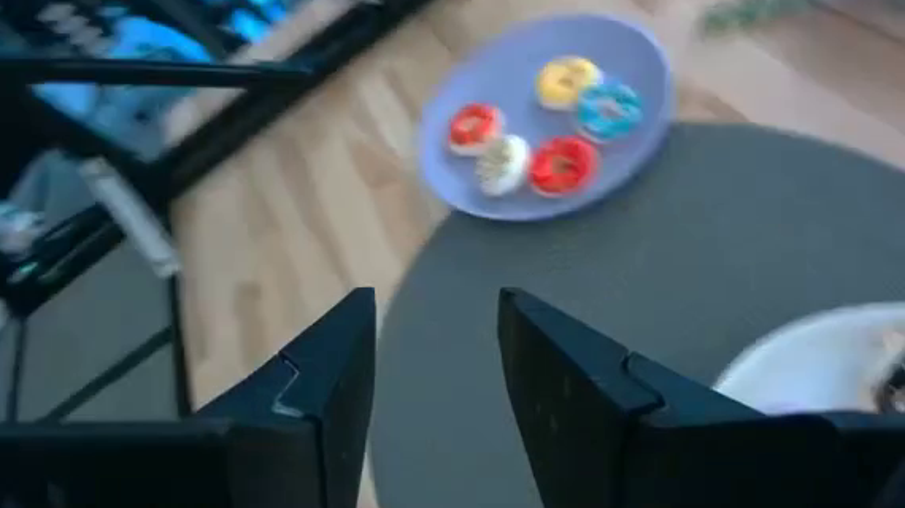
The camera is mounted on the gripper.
Tell me how far into the scene the round lavender plate sits, measured from the camera. I need it in cm. Digits only. 39.5
Give a pixel on a round white plate, and its distance along the optical axis in cm. (805, 361), 26.2 cm
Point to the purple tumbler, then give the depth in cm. not found
